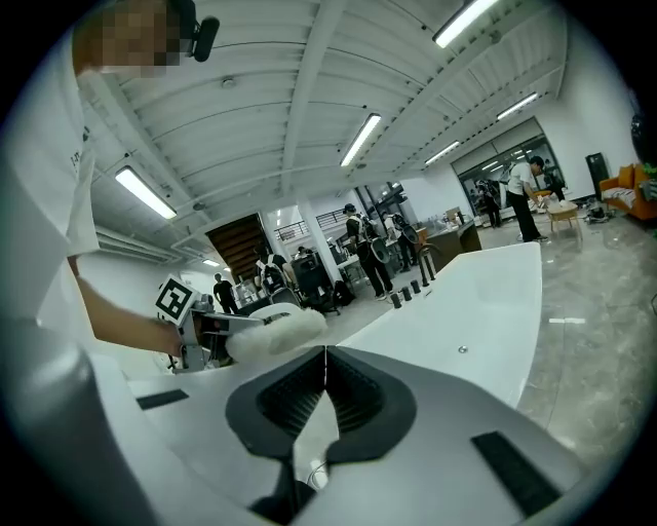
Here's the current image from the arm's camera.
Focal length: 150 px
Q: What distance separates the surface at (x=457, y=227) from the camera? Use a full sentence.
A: The camera sees the surface at (x=457, y=227) at a depth of 1.56 metres.
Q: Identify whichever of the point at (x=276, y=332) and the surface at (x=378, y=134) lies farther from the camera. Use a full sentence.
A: Of the point at (x=276, y=332) and the surface at (x=378, y=134), the one farther from the camera is the surface at (x=378, y=134).
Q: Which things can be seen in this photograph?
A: Visible are dark gripper jaws, a white surface, a fluffy white object, a black-and-white square marker, several people, an orange sofa and ceiling lights.
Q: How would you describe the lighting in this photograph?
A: The scene is lit by bright, cool white tube lights, with the corners of the frame falling into black.
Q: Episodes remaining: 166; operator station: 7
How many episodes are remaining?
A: There are 166 episodes remaining.
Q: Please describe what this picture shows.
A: A wide-angle view from a gripper shows its dark jaws in front of a white surface, with an arm holding a device to the left and several people standing in a large indoor workspace behind.
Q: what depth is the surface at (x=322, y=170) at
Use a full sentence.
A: The surface at (x=322, y=170) lies at roughly 3.01 metres from the camera.
